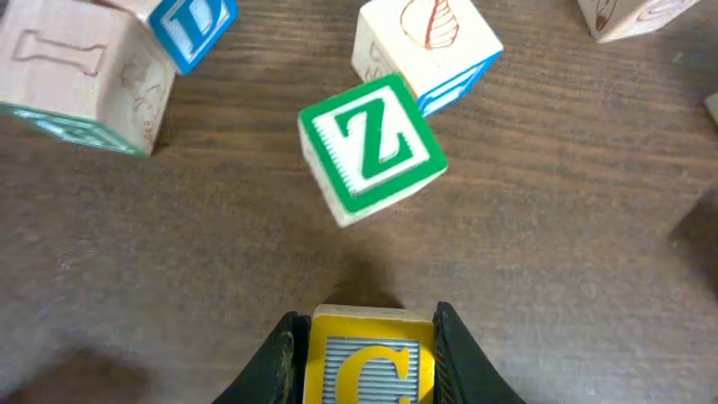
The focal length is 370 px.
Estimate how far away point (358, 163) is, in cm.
9.3
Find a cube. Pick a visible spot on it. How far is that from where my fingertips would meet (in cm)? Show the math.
Where the fingertips would meet: pixel (355, 331), depth ≈ 9.5 cm
Cube: pixel (427, 39), depth ≈ 10.1 cm
Forward = object depth - fingertip depth = 10.1 - 9.5 = 0.6 cm
Right of the fingertips ≈ 2.0 cm
Down from the fingertips ≈ -7.9 cm
Straight-line distance = sqrt(forward^2 + right^2 + down^2) = sqrt(0.6^2 + 2.0^2 + (-7.9)^2) = 8.2 cm
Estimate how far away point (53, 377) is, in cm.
10.5
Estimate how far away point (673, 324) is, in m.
0.13
